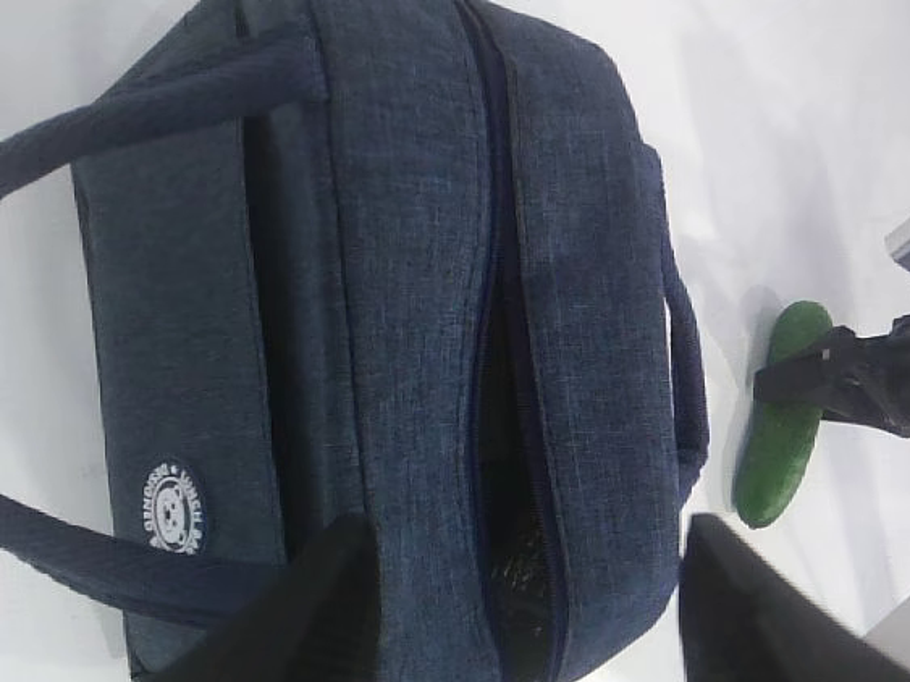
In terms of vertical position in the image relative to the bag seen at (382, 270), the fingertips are further down.
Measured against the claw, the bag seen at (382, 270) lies left.
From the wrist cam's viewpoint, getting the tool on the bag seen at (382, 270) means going up.
